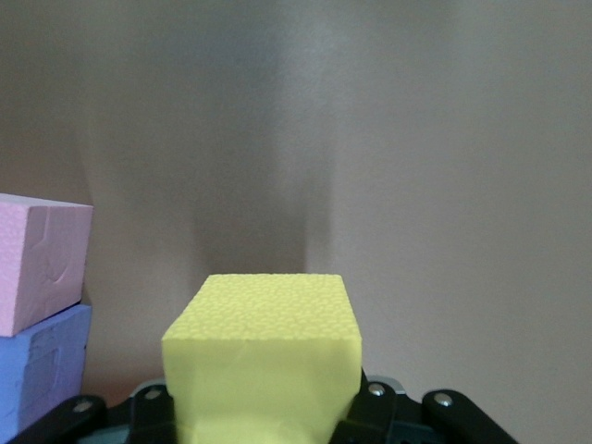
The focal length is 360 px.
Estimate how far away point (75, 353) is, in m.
0.211
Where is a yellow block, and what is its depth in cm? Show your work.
Pixel: (262, 353)
Edges: (164, 358), (361, 358)
Size in pixels = 361 - 164 = 197 px
Actual size: about 5.9 cm
Depth = focal length * actual size / size in pixels = 360 * 5.9 / 197 = 10.8 cm
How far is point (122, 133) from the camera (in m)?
0.224
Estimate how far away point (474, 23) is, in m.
0.243
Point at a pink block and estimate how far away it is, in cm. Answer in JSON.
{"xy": [43, 233], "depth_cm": 17.3}
